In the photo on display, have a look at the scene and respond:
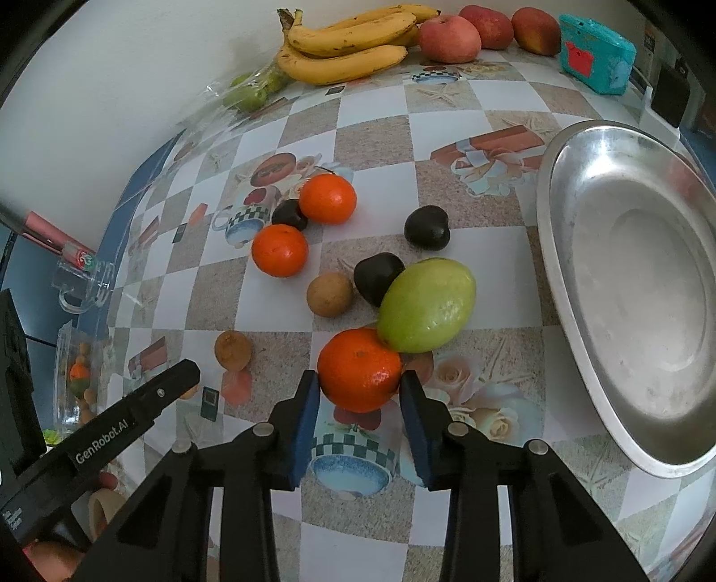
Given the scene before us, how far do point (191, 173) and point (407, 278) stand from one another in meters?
0.347

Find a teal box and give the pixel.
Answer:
(598, 53)

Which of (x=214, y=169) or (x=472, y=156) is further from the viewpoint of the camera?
(x=214, y=169)

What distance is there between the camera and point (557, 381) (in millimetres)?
109

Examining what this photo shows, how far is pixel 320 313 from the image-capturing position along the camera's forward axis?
150 mm

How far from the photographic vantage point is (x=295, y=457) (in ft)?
0.222

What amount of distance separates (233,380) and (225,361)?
24 mm

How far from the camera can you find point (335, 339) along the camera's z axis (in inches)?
4.81

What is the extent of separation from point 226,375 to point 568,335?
204mm

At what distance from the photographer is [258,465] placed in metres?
0.060

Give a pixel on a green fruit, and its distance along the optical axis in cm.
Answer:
(426,306), 10.6 cm

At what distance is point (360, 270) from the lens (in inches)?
5.60

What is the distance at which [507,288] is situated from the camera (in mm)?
132

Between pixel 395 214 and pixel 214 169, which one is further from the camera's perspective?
pixel 214 169

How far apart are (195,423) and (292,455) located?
161 mm

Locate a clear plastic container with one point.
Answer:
(75, 380)

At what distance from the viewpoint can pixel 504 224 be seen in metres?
0.142

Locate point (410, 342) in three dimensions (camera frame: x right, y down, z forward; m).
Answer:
(0.022, 0.014, 0.110)

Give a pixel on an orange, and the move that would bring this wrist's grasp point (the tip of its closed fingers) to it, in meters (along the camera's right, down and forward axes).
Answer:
(359,369), offset (0.000, -0.011, -0.018)

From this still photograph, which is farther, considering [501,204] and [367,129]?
[367,129]

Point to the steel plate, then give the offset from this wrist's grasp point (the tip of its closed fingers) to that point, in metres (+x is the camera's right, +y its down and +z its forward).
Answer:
[554,250], offset (0.088, -0.062, -0.031)

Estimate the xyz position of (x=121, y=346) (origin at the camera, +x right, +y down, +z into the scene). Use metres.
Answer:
(-0.296, 0.049, 0.250)
